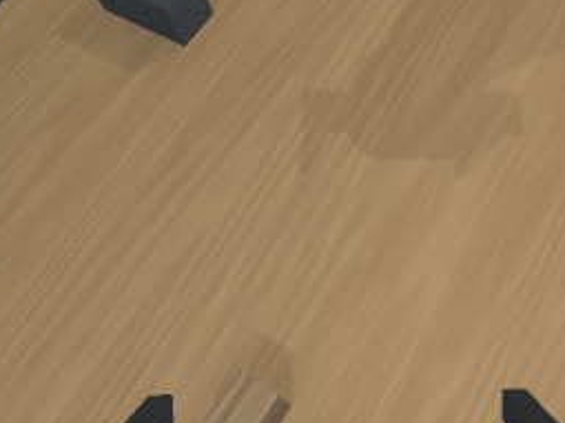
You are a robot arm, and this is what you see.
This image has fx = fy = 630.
Estimate how far from the lens the point at [526, 227] is.
roughly 0.332 m
What is the depth value of the block @ [242, 419]?
roughly 0.290 m
Range to the point at [147, 40]?
roughly 0.455 m
Tell me how far it is between the point at [147, 40] and the block @ [242, 419].
roughly 0.281 m
